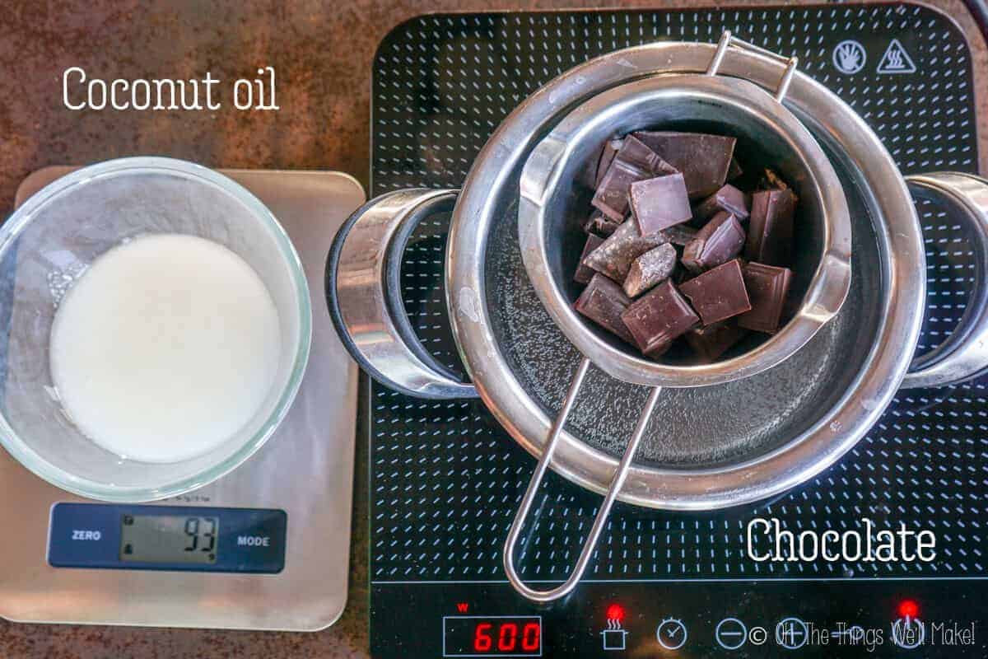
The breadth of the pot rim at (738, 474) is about 194 mm.
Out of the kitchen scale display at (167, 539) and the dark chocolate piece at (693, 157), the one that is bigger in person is the kitchen scale display.
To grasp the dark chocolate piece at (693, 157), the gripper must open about 27 mm.
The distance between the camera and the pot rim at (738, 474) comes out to 411 mm.
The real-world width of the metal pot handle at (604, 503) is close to 33 mm.
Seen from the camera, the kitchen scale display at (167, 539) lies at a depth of 495 mm.
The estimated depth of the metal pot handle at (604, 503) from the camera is 396 mm.
